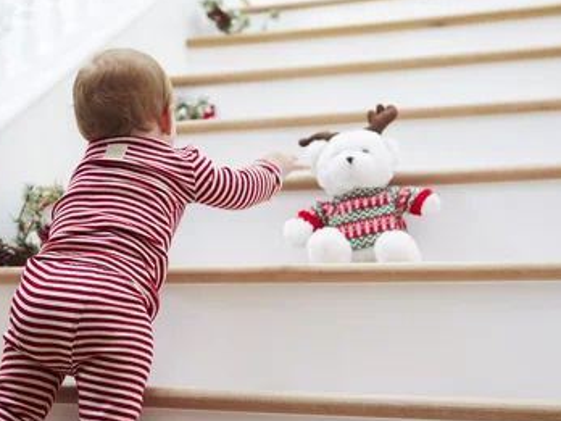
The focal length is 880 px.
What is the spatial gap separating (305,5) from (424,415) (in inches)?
88.2

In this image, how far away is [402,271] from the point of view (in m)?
1.35

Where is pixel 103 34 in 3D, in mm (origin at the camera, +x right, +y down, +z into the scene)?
(-471, -470, 2321)

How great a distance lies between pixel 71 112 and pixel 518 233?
3.55 ft

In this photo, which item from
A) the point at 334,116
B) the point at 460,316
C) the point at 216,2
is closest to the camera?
the point at 460,316

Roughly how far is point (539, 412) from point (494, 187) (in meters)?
0.68

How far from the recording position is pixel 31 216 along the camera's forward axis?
1.75 meters

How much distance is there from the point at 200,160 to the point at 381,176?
0.46 m

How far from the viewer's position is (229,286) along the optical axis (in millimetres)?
1421

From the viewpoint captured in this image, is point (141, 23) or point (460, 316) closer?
point (460, 316)

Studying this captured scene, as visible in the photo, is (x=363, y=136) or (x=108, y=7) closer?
(x=363, y=136)

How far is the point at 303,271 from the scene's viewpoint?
1375mm

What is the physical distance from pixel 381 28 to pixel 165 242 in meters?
1.57

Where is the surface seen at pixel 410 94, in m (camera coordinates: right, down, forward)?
(0.34, -0.30, 2.34)

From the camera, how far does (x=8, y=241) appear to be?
1786 millimetres

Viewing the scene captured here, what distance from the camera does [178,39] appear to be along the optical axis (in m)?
2.86

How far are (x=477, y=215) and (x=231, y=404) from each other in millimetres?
746

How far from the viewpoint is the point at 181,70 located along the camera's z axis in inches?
112

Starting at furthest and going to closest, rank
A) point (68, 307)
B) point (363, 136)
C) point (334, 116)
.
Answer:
point (334, 116) > point (363, 136) > point (68, 307)

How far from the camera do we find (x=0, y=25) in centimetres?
194

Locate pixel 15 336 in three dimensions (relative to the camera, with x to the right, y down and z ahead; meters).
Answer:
(-0.36, 0.17, 1.15)

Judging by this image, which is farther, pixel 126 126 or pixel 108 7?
pixel 108 7

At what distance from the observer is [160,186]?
1286mm
